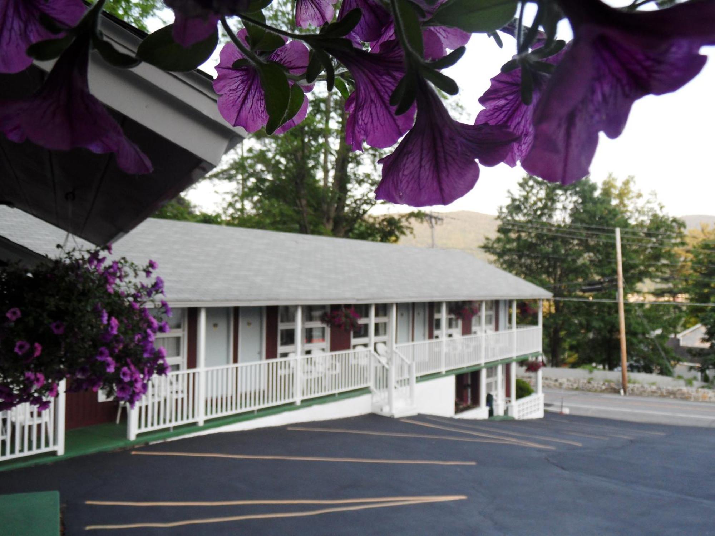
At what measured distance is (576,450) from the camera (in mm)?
11961

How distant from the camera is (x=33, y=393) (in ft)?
12.1

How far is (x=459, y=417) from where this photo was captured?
17.7 meters

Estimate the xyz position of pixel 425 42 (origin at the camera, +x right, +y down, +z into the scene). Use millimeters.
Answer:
(67, -219, 523)

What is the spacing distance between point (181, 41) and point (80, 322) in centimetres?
378

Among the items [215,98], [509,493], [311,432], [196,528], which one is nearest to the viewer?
[215,98]

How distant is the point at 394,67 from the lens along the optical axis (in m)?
0.51

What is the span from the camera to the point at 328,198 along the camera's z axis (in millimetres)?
24781

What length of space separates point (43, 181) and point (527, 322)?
81.9 ft

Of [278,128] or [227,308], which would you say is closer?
[278,128]

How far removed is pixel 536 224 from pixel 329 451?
102 feet

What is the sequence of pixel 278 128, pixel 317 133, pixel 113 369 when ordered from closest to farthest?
pixel 278 128 < pixel 113 369 < pixel 317 133

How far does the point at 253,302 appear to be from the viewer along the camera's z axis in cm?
1070

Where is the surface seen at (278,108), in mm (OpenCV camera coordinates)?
(-81, -163, 547)

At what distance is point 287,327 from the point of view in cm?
1330

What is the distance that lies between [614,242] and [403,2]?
37754mm

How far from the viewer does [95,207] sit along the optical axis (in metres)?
3.49

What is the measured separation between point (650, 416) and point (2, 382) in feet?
83.6

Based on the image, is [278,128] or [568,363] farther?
[568,363]

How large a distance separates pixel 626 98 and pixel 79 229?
507 cm

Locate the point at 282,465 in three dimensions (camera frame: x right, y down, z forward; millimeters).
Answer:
(-1148, 3018, 8211)

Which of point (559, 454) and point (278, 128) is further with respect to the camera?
point (559, 454)

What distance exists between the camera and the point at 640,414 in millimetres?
23688
